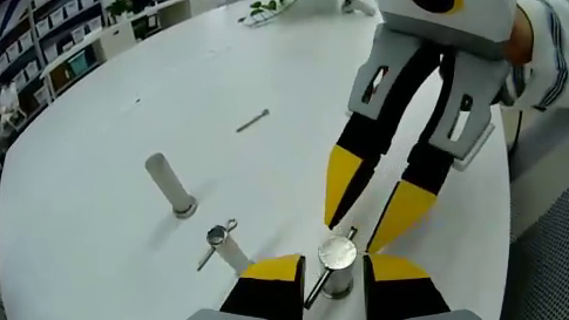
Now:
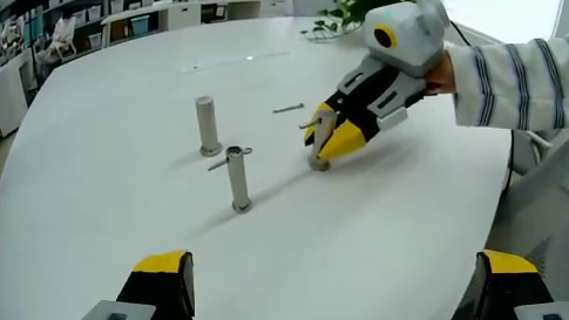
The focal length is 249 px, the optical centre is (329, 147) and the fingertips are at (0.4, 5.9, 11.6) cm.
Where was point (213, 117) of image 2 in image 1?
[170, 172]
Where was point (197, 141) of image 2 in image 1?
[165, 202]
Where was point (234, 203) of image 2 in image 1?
[237, 278]
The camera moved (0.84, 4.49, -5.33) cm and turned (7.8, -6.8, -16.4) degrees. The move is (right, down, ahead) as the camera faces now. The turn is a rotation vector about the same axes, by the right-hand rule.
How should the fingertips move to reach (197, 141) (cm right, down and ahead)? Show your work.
Match in image 1: (165, 202)
Lens distortion: significant, but it mostly cancels in the depth
Without the rotation = (165, 202) rotated by (-7.8, 6.8, 16.4) degrees = (188, 190)
Disparity in y = 190 − 141 = 49 px
Pixels from centre = 190 − 147 = 43 px
Depth = (focal length × move down − pixels from centre × move ahead) ÷ disparity = (249 × 4.49 − 43 × (-5.33)) ÷ 49 = (1118.01 − (-229.19)) ÷ 49 = 1347.2 ÷ 49 = 27.5 cm
Right of the camera ≈ -16.2 cm
Down from the camera ≈ -0.8 cm
From the fingertips = (right, down, depth) − fingertips = (-16.2, -0.8, 27.5) − (0.4, 5.9, 11.6) = (-16.6, -6.7, 15.9) cm
Between the fingers? no
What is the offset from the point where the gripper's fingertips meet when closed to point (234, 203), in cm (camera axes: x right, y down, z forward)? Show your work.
Match in image 1: (237, 278)
Lens distortion: too large to triangulate
Depth by eye ≈ 20.5 cm
Right of the camera ≈ -8.5 cm
Down from the camera ≈ 4.9 cm
From the fingertips = (right, down, depth) − fingertips = (-8.5, 4.9, 20.5) − (0.4, 5.9, 11.6) = (-8.9, -1.0, 8.9) cm
Between the fingers? no
